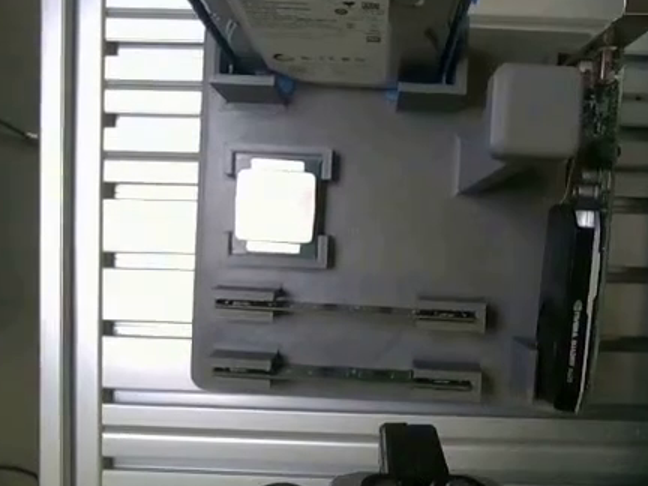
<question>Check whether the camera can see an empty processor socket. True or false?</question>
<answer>false</answer>
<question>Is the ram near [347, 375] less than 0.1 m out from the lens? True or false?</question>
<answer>false</answer>
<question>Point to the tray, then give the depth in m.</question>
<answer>[375, 212], 0.33 m</answer>
